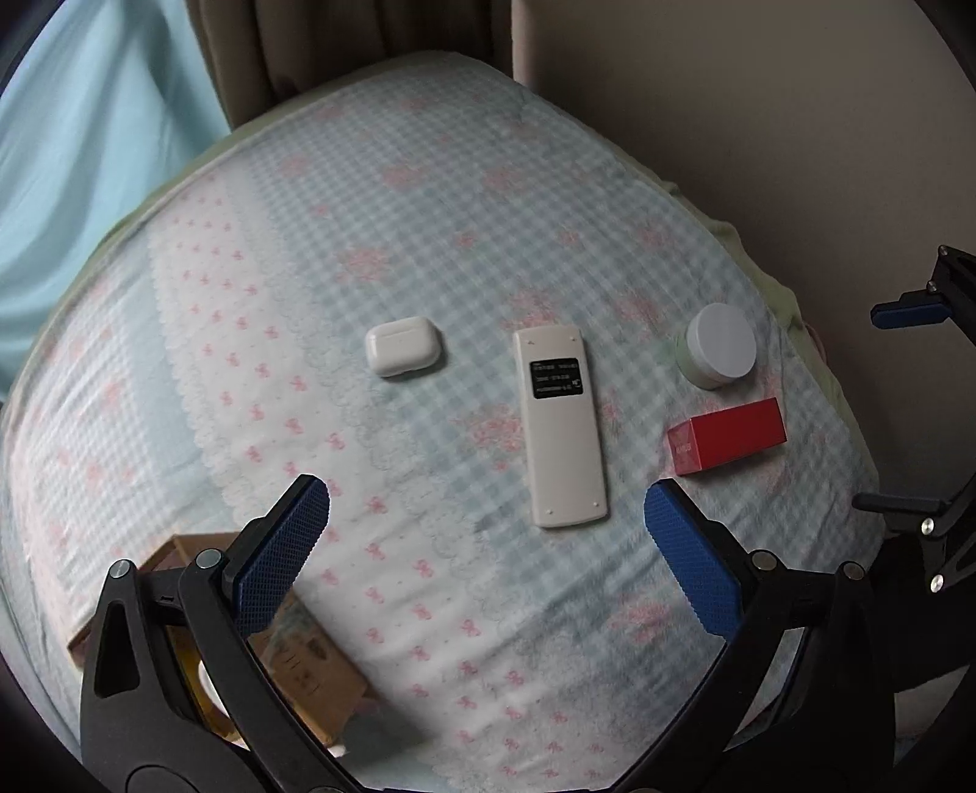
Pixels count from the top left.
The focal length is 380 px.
Would light from a torch held at the round white jar have to travel left or right across the picture to reach the white remote?
=> Left.
Which way should I slide the picture under the crop box to centre the red box seen at (727, 437), left or right?
=> Left.
For someone behind the camera facing the same way, is the round white jar on their left-hand side?
=> No.
In a per-half count of items, which half's total, left or right, does the red box seen at (727, 437) not add to?
=> Left.
